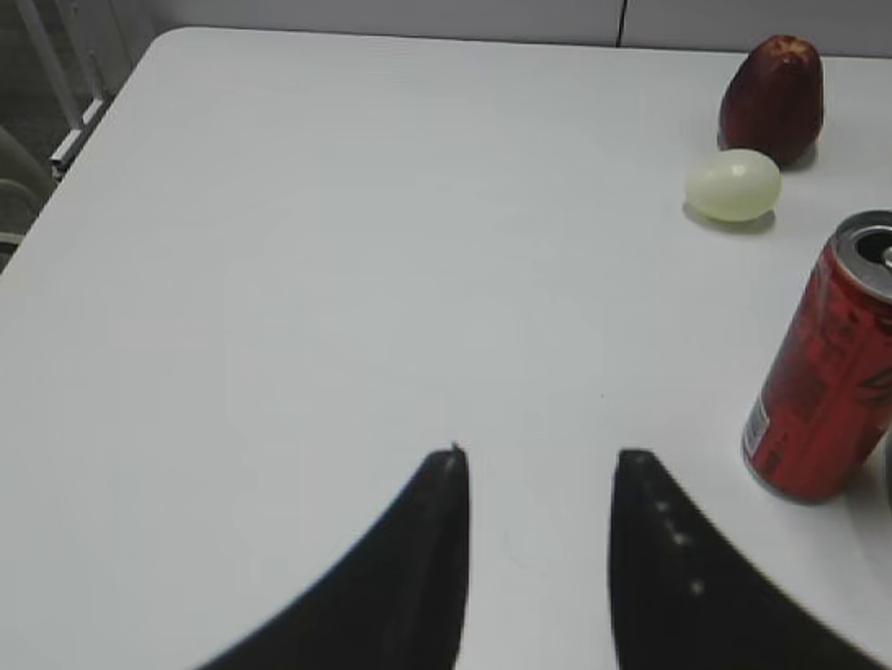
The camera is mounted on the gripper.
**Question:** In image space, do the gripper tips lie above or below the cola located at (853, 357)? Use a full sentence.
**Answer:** The gripper tips appear below the cola located at (853, 357) in the frame.

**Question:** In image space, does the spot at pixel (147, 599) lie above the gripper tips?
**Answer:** No.

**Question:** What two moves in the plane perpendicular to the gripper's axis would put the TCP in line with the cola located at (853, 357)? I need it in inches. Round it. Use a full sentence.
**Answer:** It's 5 in to the right and 2 in down in the gripper's frame.

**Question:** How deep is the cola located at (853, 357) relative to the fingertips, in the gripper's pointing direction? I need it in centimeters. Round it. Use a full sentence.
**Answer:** Projected onto the approach axis, the distance from the fingertips to the cola located at (853, 357) comes to 17 cm.

